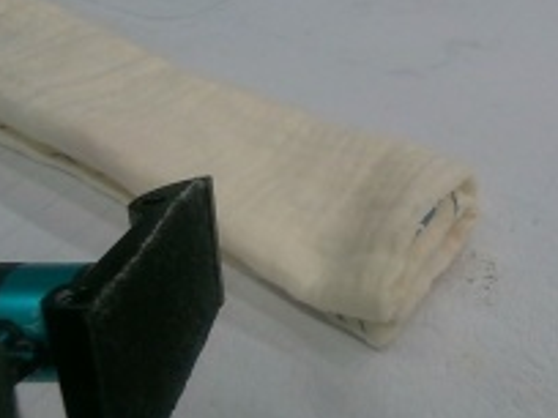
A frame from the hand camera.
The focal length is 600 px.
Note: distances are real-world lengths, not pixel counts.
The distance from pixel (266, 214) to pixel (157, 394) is 0.119 m.
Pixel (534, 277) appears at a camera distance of 0.194 m.
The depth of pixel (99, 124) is 0.220 m.
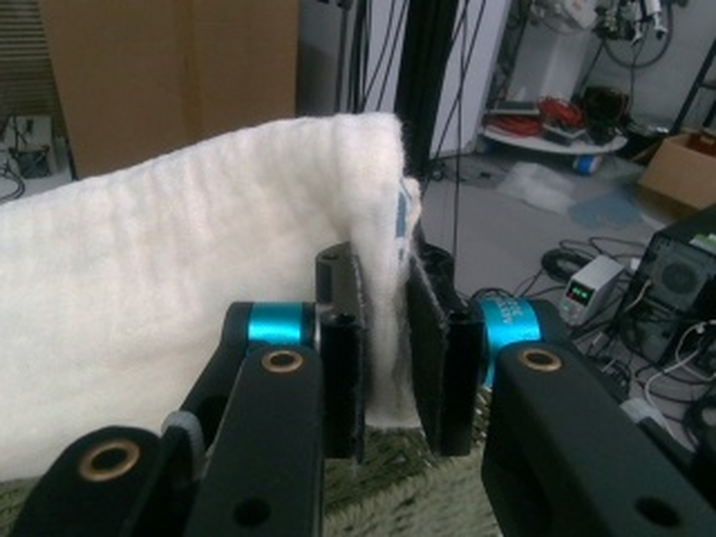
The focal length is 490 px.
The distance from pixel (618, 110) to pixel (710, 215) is 1.583 m.
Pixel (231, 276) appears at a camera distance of 0.160 m.
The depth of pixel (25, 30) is 1.918 m.
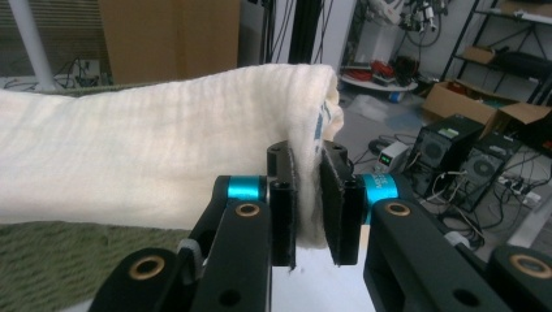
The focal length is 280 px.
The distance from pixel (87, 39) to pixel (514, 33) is 3.539 m.
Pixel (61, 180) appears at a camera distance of 0.144 m.
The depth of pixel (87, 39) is 2.257 m.
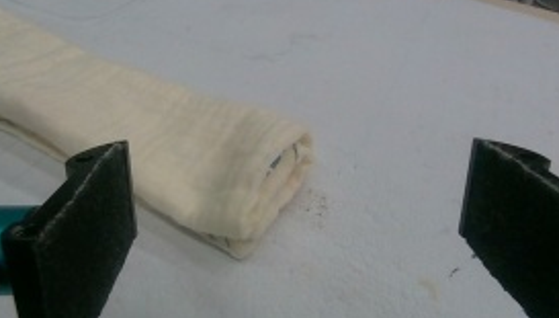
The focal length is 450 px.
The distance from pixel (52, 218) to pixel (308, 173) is 0.166 m.
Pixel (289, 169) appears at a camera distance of 0.194 m.
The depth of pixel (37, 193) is 0.195 m.
